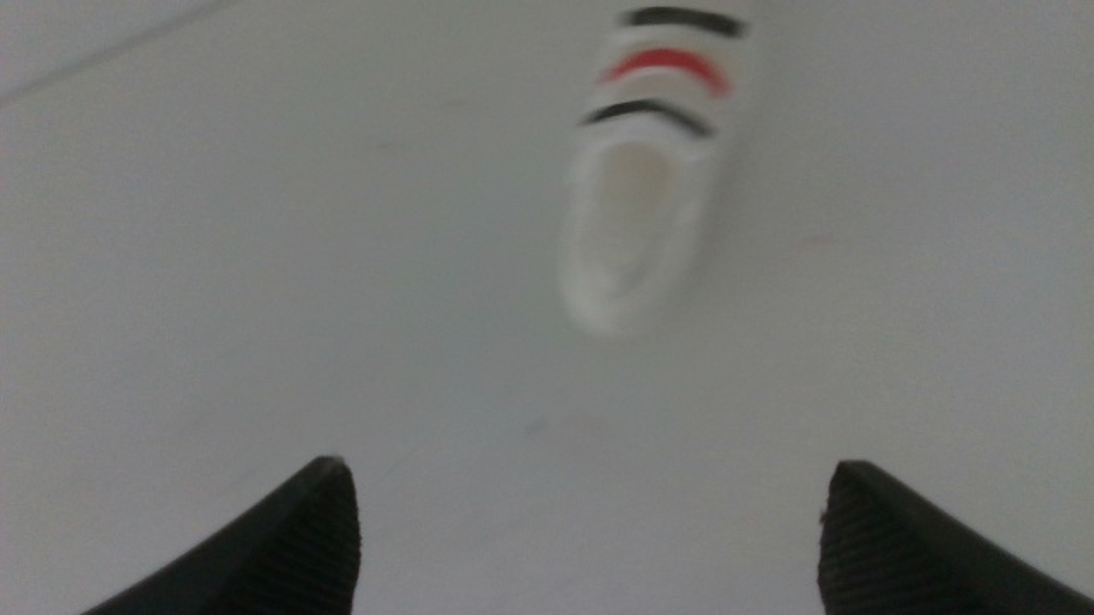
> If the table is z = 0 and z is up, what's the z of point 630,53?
It's 3.6 cm up.
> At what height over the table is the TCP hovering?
The drop is 16.1 cm.
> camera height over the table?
The camera is at 28.2 cm.
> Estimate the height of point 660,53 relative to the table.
It's 3.9 cm up.
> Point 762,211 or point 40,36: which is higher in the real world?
Point 40,36 is higher.
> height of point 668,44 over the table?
Its height is 3.8 cm.
